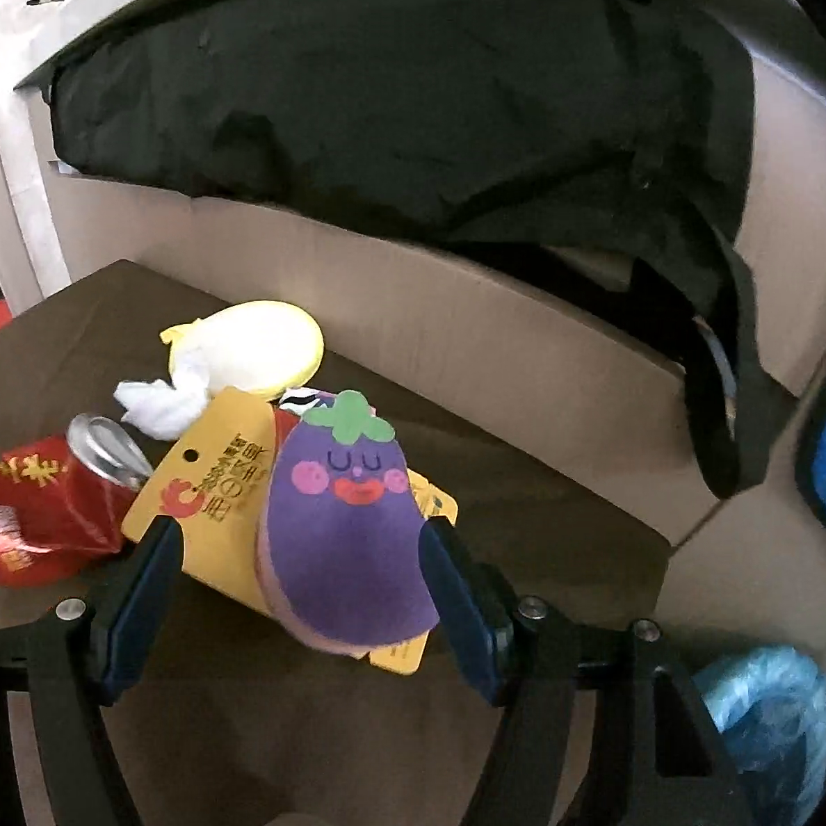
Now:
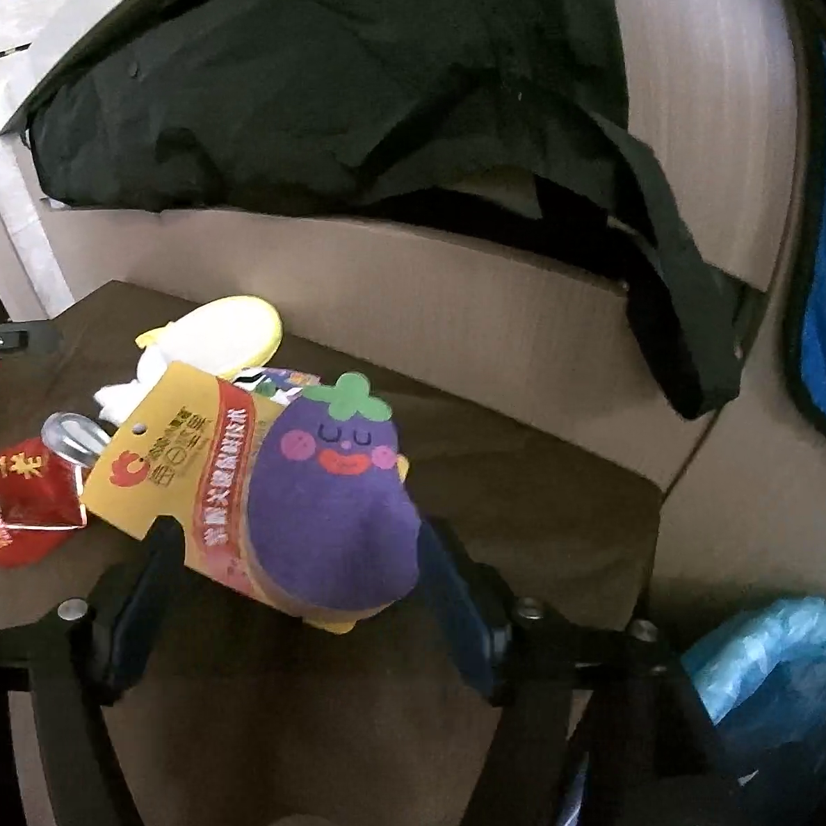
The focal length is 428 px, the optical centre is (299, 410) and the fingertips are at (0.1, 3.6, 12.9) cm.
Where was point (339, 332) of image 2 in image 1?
[386, 359]
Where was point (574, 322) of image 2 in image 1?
[627, 392]
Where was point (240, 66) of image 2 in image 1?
[345, 67]
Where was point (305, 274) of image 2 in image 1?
[356, 292]
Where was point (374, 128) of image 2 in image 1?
[486, 171]
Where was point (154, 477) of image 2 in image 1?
[208, 509]
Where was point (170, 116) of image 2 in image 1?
[244, 100]
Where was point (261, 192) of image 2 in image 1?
[337, 205]
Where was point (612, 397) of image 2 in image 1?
[646, 461]
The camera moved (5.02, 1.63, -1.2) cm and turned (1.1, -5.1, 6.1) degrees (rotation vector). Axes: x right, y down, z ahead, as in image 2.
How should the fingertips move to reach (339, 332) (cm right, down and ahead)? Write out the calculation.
Same point in image 1: (386, 359)
Lens distortion: small
Without the rotation = (386, 359) rotated by (-1.1, 5.1, -6.1) degrees = (421, 355)
Parallax in x = 421 - 339 = 82 px
Pixels from centre = 421 - 299 = 122 px
Depth = (focal length · move right - pixels from centre · move ahead) / parallax = (428 · 5.02 - 122 · (-1.2)) / 82 = (2148.56 - (-146.4)) / 82 = 2294.96 / 82 = 28.0 cm
Right of the camera = (x - centre x) · depth / focal length = (339 - 299) · 28.0 / 428 = 2.6 cm
Down from the camera = (y - centre y) · depth / focal length = (332 - 410) · 28.0 / 428 = -5.1 cm
From the fingertips = (right, down, depth) - fingertips = (2.6, -5.1, 28.0) - (0.1, 3.6, 12.9) = (2.5, -8.7, 15.1) cm
Between the fingers? no
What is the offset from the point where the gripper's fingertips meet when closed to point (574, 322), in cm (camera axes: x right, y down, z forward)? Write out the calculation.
Same point in image 1: (627, 392)
Lens distortion: too large to triangulate
Depth ≈ 16.1 cm
Right of the camera ≈ 12.4 cm
Down from the camera ≈ -3.9 cm
From the fingertips = (right, down, depth) - fingertips = (12.4, -3.9, 16.1) - (0.1, 3.6, 12.9) = (12.3, -7.5, 3.2) cm
Between the fingers? no
